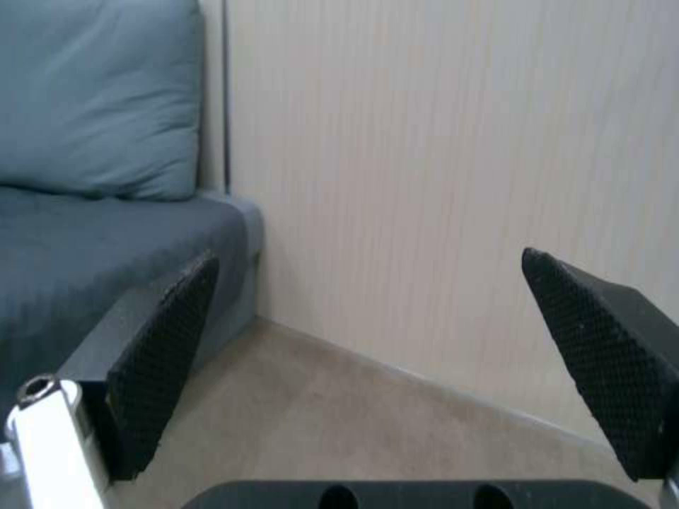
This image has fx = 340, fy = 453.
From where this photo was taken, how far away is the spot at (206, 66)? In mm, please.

about 962 mm

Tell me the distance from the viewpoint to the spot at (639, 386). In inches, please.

about 3.0 in

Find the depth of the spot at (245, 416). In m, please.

about 0.763 m

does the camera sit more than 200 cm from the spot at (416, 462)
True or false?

false

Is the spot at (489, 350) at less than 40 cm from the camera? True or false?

false

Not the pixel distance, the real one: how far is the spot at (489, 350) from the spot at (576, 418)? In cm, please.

about 22.3 cm

